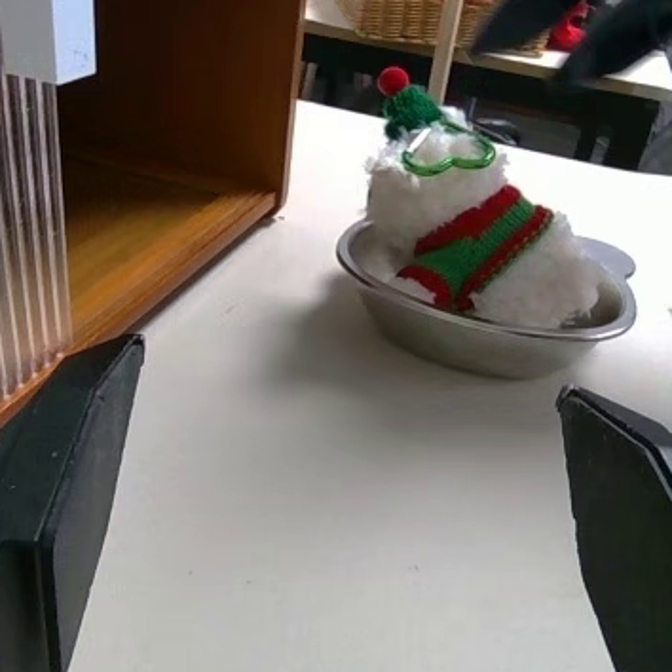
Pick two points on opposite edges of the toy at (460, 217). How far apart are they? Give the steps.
Actual span ≈ 7.3 cm
Endpoints: (395, 287), (503, 173)
Span in the image = √((503 − 395)² + (287 − 173)²) = 157 px
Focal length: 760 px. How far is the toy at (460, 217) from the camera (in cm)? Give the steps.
Depth = focal length × actual span / span in the image = 760 × 7.3 / 157 = 35.3 cm
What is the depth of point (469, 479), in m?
0.293
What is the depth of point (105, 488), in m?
0.091
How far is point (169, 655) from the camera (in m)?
0.212
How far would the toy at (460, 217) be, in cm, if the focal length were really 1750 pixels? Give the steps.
Depth = focal length × actual span / span in the image = 1750 × 7.3 / 157 = 81.4 cm
